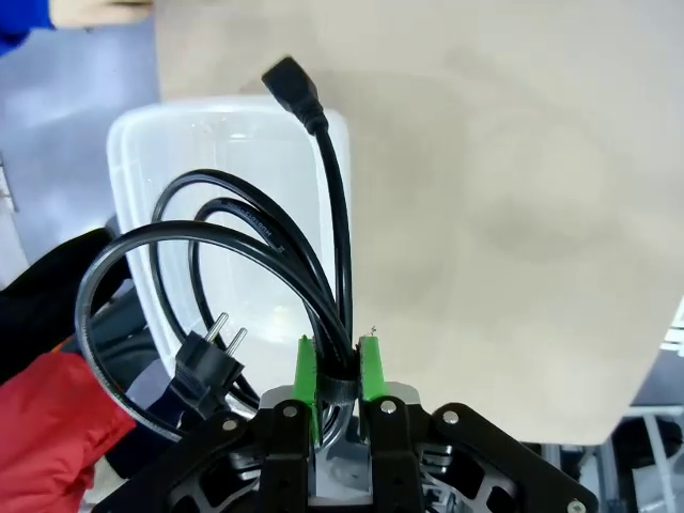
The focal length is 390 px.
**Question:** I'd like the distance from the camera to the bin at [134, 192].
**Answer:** 32.2 centimeters

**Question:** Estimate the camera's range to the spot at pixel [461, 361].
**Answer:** 42.7 centimeters

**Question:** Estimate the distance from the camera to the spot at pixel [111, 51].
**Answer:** 133.2 centimeters

